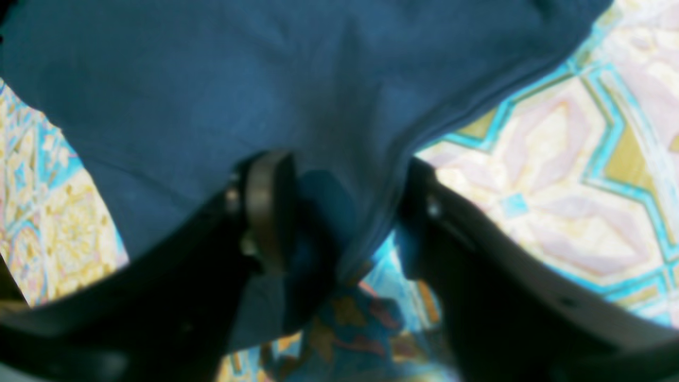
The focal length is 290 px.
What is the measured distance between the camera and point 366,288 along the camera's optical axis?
4.77 inches

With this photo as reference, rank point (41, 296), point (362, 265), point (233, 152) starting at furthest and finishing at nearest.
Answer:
point (41, 296) > point (233, 152) > point (362, 265)

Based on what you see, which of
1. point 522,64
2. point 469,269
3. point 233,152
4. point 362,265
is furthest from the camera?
point 233,152

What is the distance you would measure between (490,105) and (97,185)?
220 millimetres

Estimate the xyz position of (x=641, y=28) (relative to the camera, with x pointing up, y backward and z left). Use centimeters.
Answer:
(5.2, -9.1, -9.6)

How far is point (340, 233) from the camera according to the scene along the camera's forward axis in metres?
0.116

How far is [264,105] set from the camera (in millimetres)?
139

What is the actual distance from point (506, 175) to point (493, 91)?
30 millimetres

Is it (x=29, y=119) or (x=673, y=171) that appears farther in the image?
(x=29, y=119)

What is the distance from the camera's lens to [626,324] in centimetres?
4.6

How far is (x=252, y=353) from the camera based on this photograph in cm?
14.2

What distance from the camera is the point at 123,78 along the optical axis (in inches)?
7.10

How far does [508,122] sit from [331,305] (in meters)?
0.098

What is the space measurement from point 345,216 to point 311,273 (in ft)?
0.089

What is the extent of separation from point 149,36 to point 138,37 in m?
0.011

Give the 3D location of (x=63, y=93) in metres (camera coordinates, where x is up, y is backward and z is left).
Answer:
(0.070, -0.205, 0.197)

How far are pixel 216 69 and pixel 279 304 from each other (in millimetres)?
121

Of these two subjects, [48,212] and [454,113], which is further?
[48,212]

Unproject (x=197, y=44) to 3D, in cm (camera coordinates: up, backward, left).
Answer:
(8.0, -15.8, 7.8)

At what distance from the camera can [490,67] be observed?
9.8cm

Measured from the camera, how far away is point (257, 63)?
0.465 ft

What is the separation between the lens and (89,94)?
0.192 meters

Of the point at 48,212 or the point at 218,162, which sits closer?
the point at 218,162
